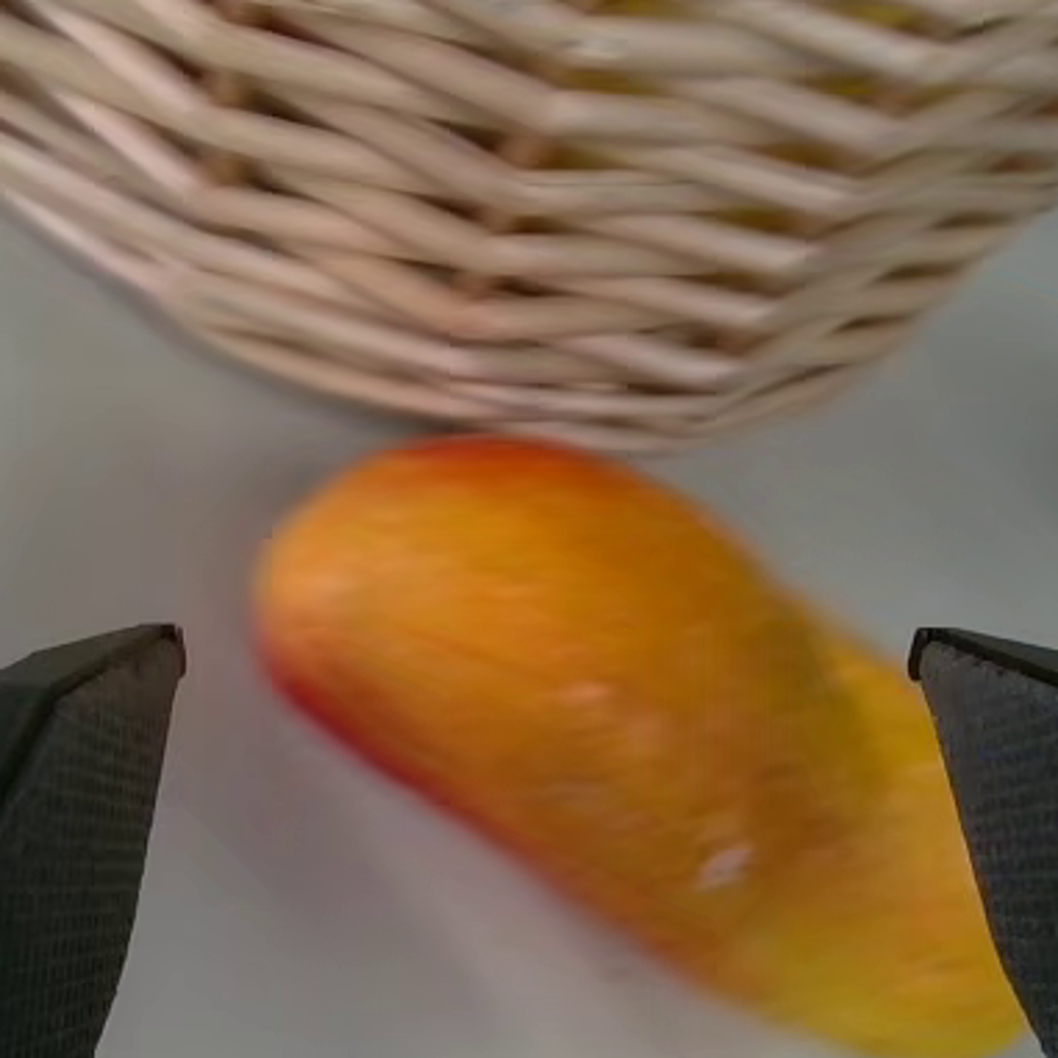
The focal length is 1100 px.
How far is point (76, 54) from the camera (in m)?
0.126
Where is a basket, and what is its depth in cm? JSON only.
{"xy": [606, 181], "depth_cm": 12.0}
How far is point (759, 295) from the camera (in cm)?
13.8
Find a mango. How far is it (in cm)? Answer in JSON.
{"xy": [509, 617], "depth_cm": 11.8}
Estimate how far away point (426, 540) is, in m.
0.121
